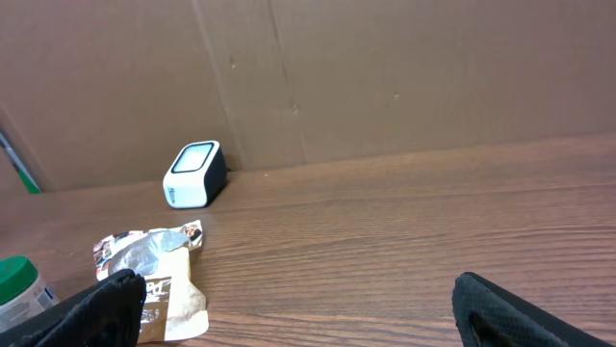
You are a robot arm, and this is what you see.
What is the depth value of pixel [305, 115], in m?
0.61m.

What's the range from the camera to pixel [158, 127], in m?
0.71m.

Please report the distance between the lens and pixel [313, 260]. [m]
0.38m.

I want to know how far pixel [102, 69] is from the camera. [m]
0.67m.

Where along the depth axis is pixel [141, 299], counting from the camera, in m?
0.09m.

